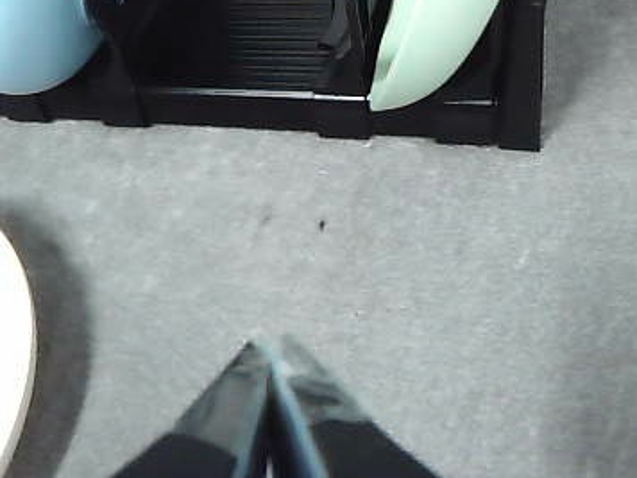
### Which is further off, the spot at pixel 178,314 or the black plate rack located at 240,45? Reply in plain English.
For the spot at pixel 178,314 versus the black plate rack located at 240,45, the deeper object is the black plate rack located at 240,45.

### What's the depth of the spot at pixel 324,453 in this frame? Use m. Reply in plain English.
In camera coordinates, the spot at pixel 324,453 has a depth of 0.093 metres.

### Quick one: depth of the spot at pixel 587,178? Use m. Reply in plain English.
The distance from the camera to the spot at pixel 587,178 is 0.318 metres.

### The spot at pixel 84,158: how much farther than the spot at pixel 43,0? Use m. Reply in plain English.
How much farther the spot at pixel 84,158 is than the spot at pixel 43,0 from the camera: 0.095 metres.

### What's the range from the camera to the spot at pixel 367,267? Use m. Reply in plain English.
The spot at pixel 367,267 has a depth from the camera of 0.319 metres.

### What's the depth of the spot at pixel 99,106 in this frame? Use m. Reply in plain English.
The range from the camera to the spot at pixel 99,106 is 0.379 metres.

